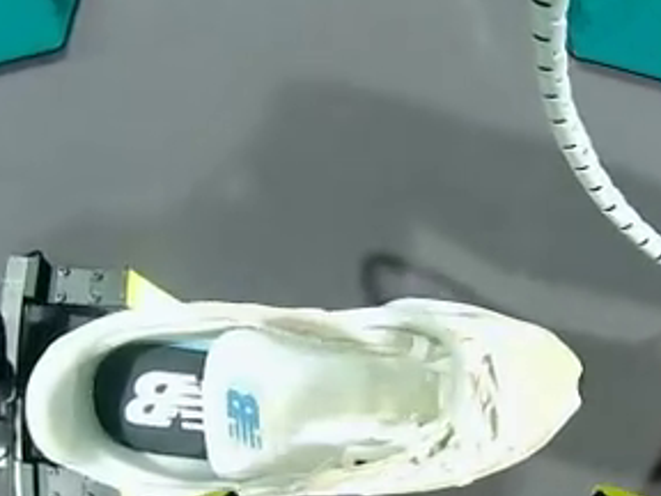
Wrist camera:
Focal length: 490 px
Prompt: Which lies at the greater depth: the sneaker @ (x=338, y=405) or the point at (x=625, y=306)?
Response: The point at (x=625, y=306).

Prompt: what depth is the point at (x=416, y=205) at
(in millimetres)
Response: 308 millimetres.

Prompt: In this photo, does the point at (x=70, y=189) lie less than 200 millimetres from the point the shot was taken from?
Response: Nope.

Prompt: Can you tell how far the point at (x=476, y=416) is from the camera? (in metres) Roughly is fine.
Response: 0.21 metres.

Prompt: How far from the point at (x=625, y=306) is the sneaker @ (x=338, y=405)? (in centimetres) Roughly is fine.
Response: 24 centimetres.

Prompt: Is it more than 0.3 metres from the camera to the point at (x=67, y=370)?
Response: Nope.

